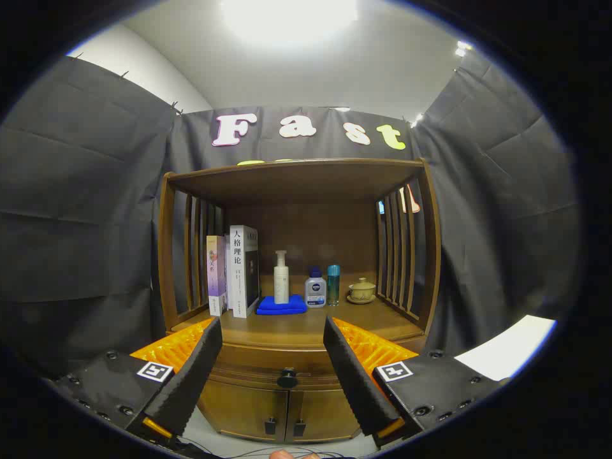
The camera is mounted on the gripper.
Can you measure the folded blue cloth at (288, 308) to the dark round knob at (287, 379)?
242 mm.
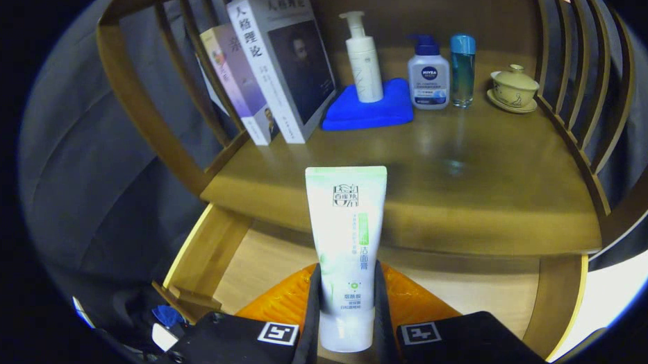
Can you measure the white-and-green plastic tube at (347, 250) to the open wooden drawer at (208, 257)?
286 mm.
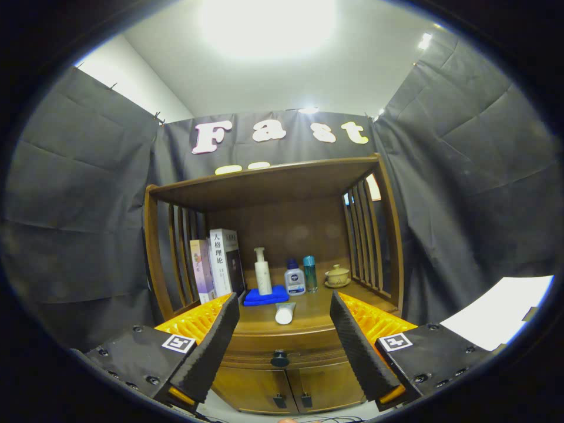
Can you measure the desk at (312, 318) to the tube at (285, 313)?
72 mm.
